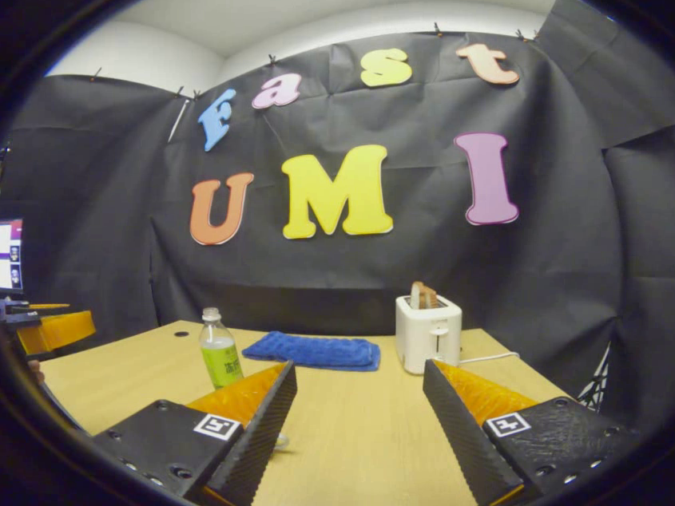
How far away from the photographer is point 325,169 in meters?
0.79

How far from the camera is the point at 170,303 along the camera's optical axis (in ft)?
3.19

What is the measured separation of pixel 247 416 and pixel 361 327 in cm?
68.2

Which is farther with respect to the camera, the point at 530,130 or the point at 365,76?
the point at 365,76

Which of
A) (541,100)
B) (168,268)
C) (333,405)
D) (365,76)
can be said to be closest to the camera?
(333,405)

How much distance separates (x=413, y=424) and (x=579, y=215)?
702 mm

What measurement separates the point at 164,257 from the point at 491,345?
1.29 metres

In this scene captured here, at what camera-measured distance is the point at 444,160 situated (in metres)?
0.65

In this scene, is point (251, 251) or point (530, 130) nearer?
point (530, 130)

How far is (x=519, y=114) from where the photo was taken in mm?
537

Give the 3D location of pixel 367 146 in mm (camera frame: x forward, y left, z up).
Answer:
(752, -88, 384)

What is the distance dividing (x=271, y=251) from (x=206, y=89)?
1.40 m

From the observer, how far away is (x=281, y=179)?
84.2 cm

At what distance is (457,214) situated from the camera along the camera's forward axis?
0.63 m

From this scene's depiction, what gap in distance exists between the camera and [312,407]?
14.91 inches

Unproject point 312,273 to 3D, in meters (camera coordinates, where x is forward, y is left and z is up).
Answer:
(0.771, 0.075, -0.069)

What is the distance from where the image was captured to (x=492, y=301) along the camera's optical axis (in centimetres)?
61.5
